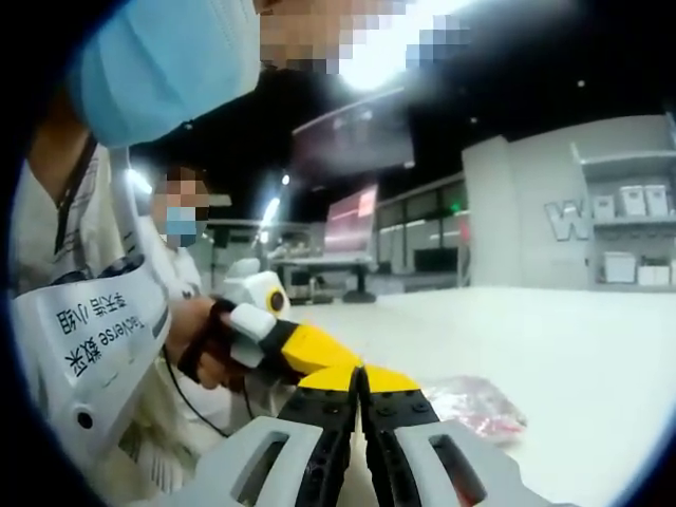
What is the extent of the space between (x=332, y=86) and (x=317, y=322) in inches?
106.89

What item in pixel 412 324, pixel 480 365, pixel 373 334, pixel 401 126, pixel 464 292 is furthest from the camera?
pixel 464 292

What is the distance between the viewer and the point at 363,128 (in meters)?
0.745

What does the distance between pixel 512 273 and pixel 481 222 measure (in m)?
0.811

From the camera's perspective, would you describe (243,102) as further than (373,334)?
Yes

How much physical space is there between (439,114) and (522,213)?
5.505ft

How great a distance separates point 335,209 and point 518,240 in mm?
2408

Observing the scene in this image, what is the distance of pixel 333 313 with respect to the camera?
0.497 meters

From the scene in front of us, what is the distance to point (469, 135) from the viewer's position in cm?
256.7

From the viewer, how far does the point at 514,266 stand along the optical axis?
2.211 m

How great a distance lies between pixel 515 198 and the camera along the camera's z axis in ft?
7.203

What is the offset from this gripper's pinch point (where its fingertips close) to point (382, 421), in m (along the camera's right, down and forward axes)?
(-0.001, 0.000, -0.065)

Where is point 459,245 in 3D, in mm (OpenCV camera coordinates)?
(1479, -240, 2817)

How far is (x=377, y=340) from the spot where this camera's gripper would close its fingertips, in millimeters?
199

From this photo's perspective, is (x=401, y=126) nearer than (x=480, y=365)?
No

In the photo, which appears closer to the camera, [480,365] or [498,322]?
[480,365]

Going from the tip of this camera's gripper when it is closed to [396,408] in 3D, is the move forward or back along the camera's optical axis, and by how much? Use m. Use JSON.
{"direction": "back", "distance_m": 0.057}

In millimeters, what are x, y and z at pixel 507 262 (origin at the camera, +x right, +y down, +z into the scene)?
(1925, -8, 2298)

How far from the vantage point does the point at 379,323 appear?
0.410 m

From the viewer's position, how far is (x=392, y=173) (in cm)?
70.9

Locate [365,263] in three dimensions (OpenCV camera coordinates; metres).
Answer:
(0.046, 0.001, 0.713)

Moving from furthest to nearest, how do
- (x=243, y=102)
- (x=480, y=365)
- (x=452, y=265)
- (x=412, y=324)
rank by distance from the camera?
(x=452, y=265), (x=243, y=102), (x=412, y=324), (x=480, y=365)

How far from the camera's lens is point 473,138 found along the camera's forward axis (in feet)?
8.527

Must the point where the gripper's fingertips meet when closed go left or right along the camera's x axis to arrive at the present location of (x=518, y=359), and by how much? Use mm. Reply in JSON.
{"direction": "right", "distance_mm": 187}

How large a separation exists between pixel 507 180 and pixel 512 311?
268.4 centimetres

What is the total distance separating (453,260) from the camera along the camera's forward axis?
3004 millimetres

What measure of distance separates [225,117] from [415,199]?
3.559 m
